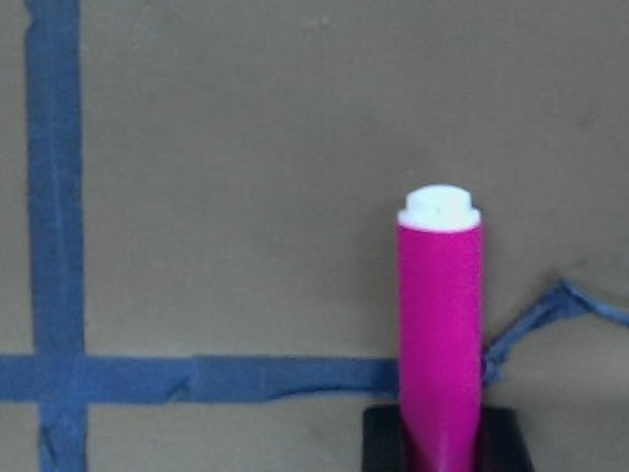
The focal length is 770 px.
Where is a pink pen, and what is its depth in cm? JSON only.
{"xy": [439, 226], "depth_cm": 13.9}
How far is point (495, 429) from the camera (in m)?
0.147
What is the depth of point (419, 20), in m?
0.144
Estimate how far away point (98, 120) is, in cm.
14.4
